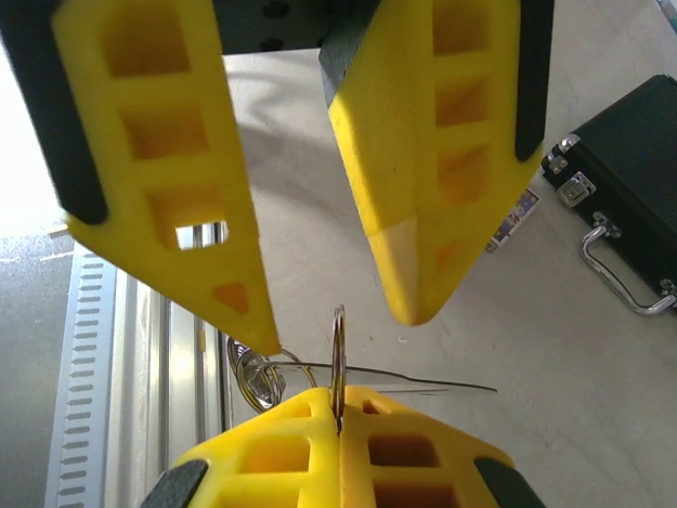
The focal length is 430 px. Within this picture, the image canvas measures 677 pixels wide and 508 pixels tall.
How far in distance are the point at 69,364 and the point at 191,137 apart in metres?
0.374

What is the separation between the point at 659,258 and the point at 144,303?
51.1cm

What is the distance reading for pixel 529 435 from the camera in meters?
0.389

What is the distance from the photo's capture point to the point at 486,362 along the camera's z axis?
411 millimetres

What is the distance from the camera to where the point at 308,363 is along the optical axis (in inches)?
14.90

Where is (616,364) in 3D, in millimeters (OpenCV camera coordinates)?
(281, 112, 430)

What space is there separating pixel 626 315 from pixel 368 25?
49.2cm

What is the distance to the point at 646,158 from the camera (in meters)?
0.460

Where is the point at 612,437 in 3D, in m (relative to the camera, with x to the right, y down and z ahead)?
(0.257, 0.172, 0.400)

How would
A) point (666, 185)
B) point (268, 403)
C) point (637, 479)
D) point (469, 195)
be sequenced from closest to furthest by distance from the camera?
point (469, 195), point (268, 403), point (637, 479), point (666, 185)

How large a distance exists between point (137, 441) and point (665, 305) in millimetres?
522

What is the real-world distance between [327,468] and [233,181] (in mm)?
44

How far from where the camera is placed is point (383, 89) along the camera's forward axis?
0.260 feet

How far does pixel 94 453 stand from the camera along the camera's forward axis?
334 millimetres

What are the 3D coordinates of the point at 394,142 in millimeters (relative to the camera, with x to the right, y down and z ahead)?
(10, -20, 78)

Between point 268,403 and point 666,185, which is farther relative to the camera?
point 666,185

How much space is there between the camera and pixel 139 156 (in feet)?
0.198

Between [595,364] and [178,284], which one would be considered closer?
[178,284]

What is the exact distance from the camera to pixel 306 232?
0.437 metres

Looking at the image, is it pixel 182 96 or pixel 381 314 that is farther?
pixel 381 314

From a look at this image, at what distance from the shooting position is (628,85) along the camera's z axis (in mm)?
606

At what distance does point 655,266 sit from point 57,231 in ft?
1.974

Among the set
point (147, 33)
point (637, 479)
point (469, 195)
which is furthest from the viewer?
point (637, 479)
